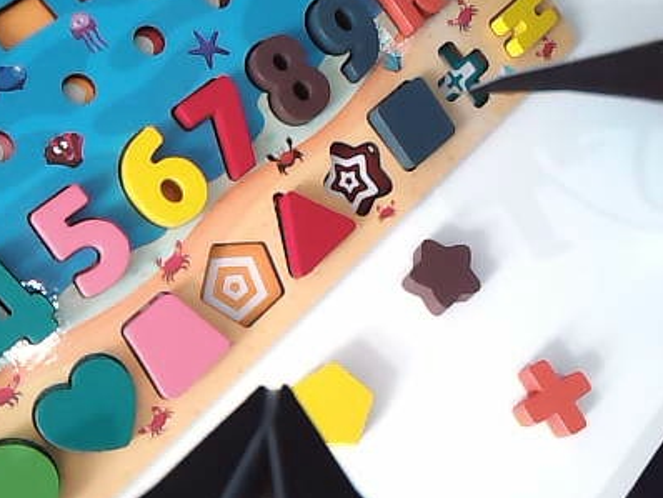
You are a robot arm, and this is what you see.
Are the camera and point (427, 97) separated by more than 34 in? Yes or no?
no
Tell which is farther away: point (79, 332) or point (395, 202).
point (395, 202)
depth of point (583, 84)
I need it in inches. Number only.
11
